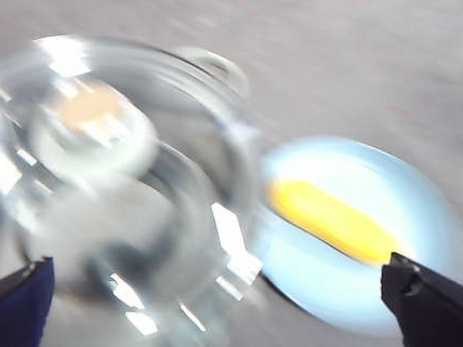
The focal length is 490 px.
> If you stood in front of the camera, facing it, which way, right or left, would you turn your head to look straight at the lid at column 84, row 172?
Right
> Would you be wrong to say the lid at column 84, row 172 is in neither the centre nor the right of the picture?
No
